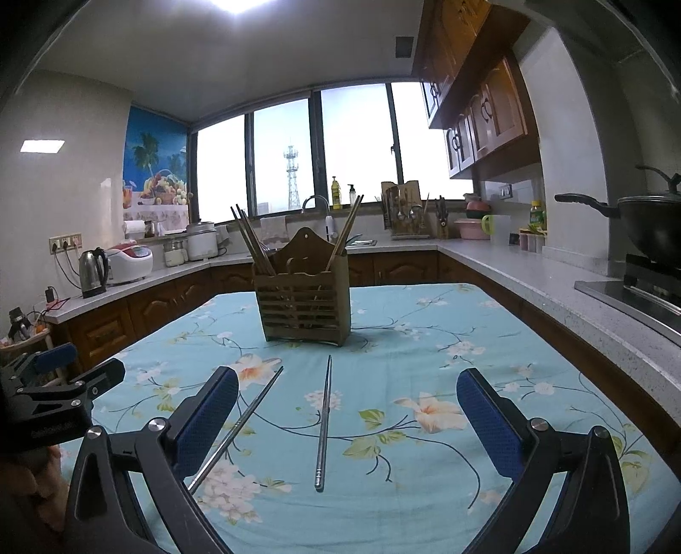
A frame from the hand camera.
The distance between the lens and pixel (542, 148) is 25 in.
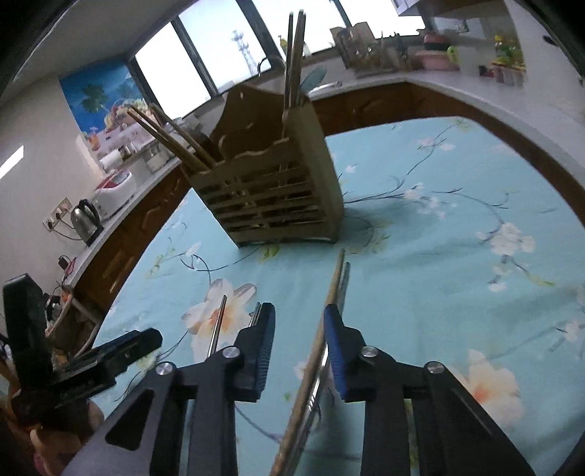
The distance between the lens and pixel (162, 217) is 44 in.
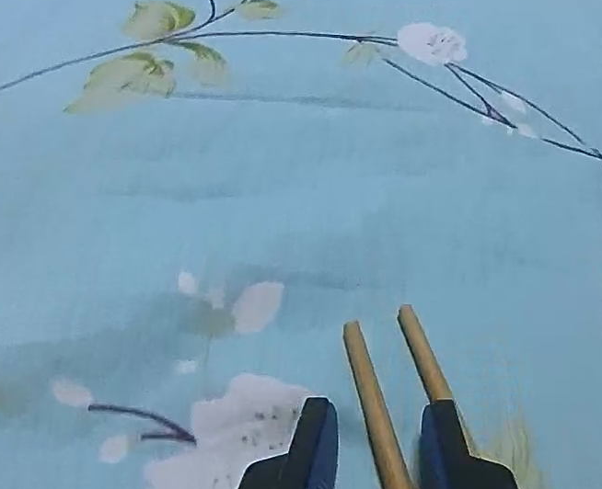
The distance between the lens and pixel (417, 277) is 6 in.
